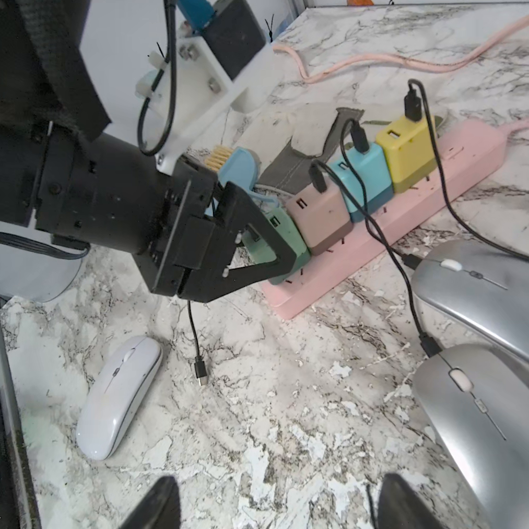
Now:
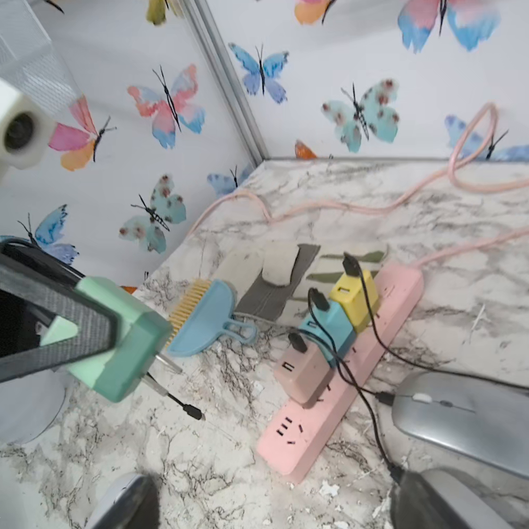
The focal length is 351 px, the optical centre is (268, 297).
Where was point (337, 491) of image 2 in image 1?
[349, 372]
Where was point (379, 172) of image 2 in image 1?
[451, 18]
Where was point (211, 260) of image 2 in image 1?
[235, 127]
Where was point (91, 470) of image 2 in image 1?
[104, 331]
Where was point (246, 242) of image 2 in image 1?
[277, 106]
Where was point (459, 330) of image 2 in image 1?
[522, 214]
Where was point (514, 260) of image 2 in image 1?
out of view
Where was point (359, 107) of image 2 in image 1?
out of view
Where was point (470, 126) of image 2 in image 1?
out of view
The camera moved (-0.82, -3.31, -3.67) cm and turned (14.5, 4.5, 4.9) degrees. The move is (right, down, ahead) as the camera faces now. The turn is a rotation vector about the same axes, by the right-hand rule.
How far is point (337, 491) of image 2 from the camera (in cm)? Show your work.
In image 1: (349, 372)
Lens distortion: small, but non-square pixels can throw off triangulation
Depth by eye ≈ 28.6 cm
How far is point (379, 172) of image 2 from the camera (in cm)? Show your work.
In image 1: (451, 18)
Lens distortion: small, but non-square pixels can throw off triangulation
Depth by eye ≈ 55.3 cm
